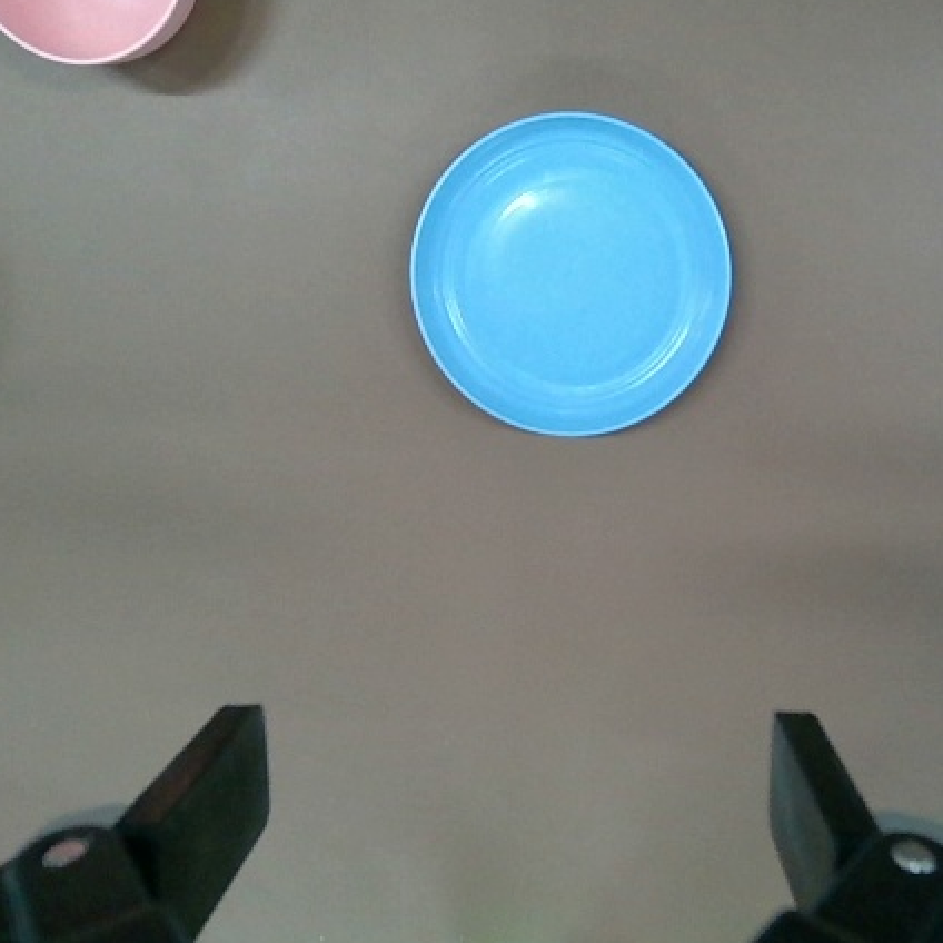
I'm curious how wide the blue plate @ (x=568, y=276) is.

Approximately 20.2 cm.

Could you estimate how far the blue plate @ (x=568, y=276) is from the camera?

Approximately 55.1 cm.

